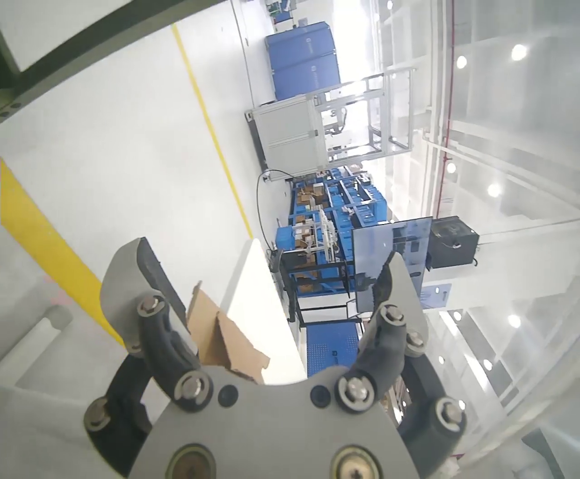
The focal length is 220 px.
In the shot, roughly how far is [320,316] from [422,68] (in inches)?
213.85

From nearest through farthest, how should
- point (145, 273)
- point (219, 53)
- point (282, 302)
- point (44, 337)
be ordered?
1. point (145, 273)
2. point (44, 337)
3. point (219, 53)
4. point (282, 302)

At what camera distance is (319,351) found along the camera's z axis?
3.72m

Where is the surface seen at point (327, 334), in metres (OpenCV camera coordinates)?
(0.924, 1.660, 3.917)

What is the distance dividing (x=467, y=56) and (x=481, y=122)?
125.0 cm

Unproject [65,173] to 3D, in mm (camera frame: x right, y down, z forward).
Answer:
(-661, -219, 635)

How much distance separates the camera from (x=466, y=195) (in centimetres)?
407.4

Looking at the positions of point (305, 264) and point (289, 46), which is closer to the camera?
point (305, 264)

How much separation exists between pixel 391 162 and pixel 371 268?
4.58 m

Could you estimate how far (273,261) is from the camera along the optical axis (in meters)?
2.65

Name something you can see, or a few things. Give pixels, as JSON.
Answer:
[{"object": "flat brown carton", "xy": [217, 336]}]

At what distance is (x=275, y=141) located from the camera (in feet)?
9.69

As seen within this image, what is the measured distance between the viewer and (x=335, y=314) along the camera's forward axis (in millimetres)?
3953

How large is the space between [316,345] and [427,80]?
5716 mm

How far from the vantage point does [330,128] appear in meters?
3.51

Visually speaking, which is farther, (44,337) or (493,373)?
(493,373)

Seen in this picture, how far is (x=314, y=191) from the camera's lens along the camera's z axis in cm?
596.2

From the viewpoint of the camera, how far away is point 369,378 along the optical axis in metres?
0.06
